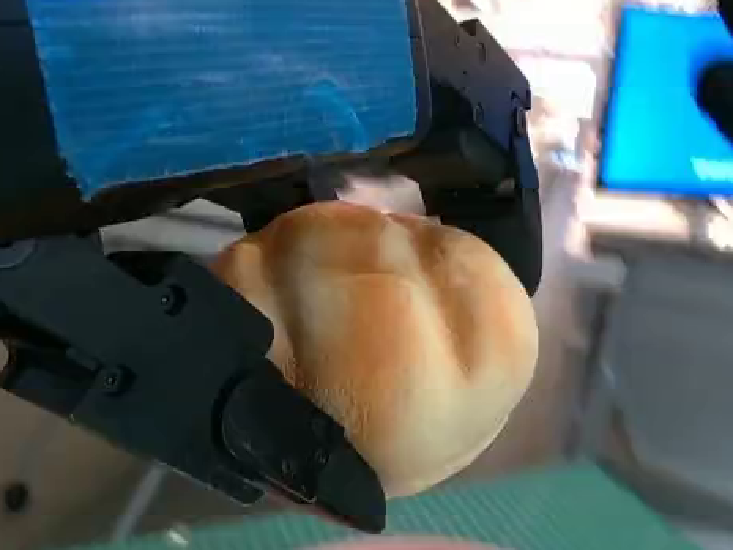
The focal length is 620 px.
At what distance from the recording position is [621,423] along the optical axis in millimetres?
1000

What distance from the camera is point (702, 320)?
921 mm

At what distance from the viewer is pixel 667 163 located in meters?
1.16

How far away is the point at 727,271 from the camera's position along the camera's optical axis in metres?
0.89

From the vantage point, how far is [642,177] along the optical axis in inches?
45.87

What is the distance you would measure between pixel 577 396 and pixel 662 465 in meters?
0.17

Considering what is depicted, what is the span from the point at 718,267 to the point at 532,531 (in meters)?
0.66

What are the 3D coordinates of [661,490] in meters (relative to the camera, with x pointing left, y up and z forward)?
(-0.486, -0.357, 0.997)

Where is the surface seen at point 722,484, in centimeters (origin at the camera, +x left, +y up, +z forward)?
(-57.1, -33.7, 95.9)

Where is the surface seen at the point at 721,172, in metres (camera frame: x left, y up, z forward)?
(-0.700, 0.201, 1.154)

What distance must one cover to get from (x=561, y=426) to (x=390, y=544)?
903 millimetres

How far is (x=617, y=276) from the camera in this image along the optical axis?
1.00 metres

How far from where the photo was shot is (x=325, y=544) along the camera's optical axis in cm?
40.0

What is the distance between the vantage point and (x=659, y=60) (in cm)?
111.1

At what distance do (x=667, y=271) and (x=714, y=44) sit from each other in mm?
507

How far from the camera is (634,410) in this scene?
988 millimetres
